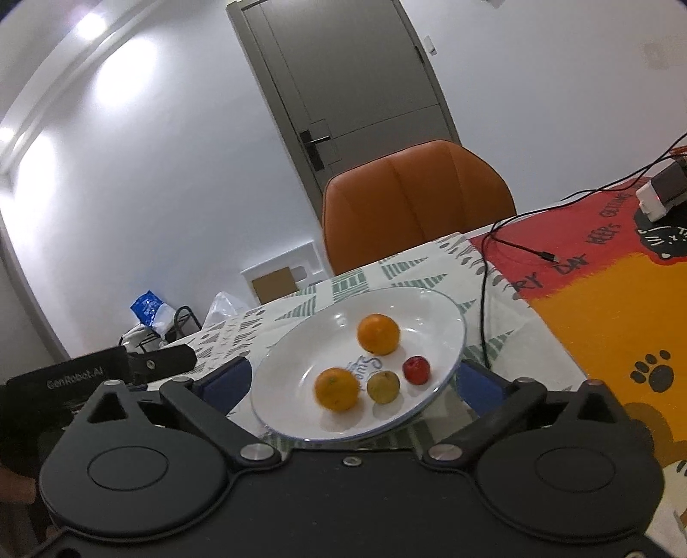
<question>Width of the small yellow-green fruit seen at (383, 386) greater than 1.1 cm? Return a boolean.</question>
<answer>True</answer>
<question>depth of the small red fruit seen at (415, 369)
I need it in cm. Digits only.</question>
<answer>25.1</answer>
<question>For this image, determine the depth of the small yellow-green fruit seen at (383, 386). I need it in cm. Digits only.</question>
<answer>24.7</answer>
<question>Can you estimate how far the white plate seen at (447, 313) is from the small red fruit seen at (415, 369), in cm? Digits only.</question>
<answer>6.4</answer>
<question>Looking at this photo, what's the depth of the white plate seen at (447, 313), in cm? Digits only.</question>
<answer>28.4</answer>
